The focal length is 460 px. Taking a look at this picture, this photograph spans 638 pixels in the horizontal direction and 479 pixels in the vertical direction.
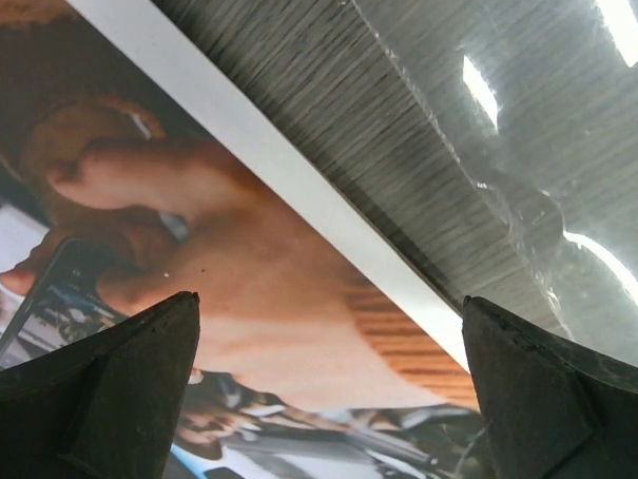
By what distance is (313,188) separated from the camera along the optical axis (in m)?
0.14

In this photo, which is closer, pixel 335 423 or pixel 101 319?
pixel 101 319

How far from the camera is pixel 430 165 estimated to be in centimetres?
13.1

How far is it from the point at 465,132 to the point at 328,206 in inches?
1.80

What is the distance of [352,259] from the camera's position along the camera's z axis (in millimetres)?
155

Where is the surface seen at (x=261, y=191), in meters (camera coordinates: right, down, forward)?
(-0.018, -0.015, 0.143)

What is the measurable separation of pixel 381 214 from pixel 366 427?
0.427 feet

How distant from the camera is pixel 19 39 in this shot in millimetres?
124

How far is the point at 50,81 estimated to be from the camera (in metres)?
0.13

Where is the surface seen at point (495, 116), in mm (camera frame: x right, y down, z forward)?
(47, -33, 119)

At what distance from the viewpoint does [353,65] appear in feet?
0.38

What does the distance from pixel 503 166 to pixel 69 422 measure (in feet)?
0.39

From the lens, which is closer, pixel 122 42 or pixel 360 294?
pixel 122 42

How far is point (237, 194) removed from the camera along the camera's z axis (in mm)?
145

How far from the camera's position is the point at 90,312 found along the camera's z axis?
202 millimetres

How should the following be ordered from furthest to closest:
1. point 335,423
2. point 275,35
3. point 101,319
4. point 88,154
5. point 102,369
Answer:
point 335,423 → point 101,319 → point 88,154 → point 275,35 → point 102,369

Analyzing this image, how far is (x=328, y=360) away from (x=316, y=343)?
0.01m
